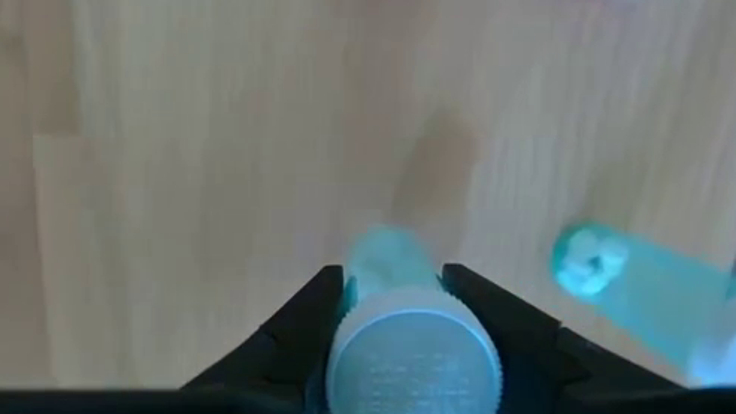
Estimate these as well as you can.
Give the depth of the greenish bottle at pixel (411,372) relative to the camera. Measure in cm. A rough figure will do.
7 cm
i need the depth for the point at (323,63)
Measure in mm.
121 mm
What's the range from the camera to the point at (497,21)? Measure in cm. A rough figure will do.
13 cm
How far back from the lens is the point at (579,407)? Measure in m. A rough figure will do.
0.05 m
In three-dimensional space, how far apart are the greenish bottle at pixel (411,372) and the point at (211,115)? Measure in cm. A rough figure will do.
8 cm
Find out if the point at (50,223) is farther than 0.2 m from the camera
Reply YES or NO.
NO
